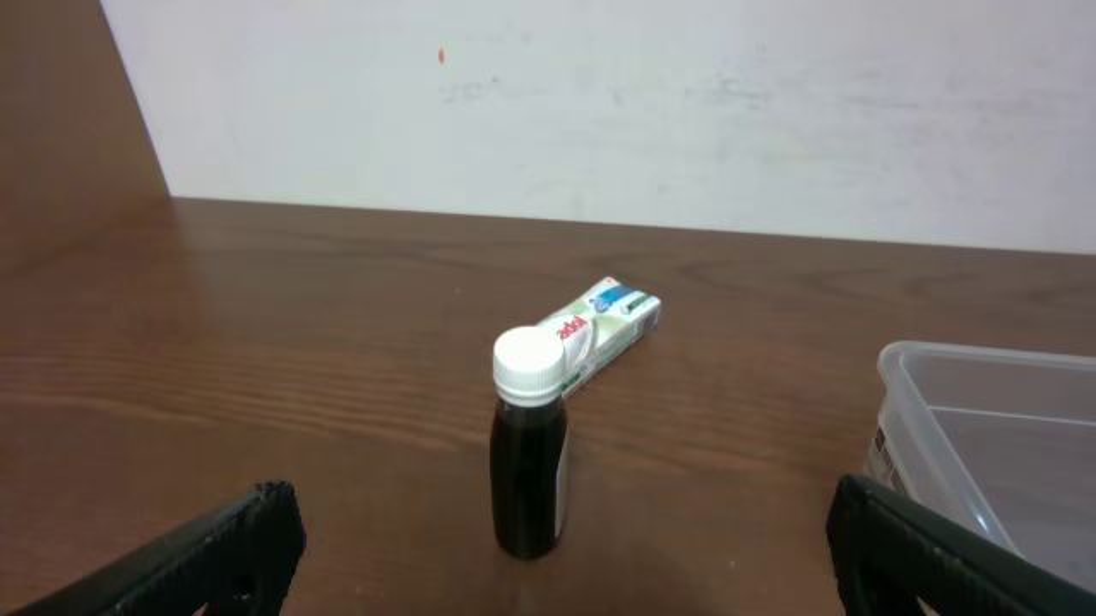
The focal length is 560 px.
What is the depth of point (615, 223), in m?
0.616
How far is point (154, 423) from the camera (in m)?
0.343
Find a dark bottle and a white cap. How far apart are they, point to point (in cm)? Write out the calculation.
Dark bottle: pixel (531, 416), depth ≈ 23.4 cm
White cap: pixel (531, 361), depth ≈ 22.7 cm
Offset in the image plane ≈ 2.4 cm
Depth offset = 23.4 - 22.7 = 0.7 cm
Distance = √(offset in the image plane² + depth offset²) = √(2.4² + 0.7²) = 2.5 cm
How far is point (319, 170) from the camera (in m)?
0.631
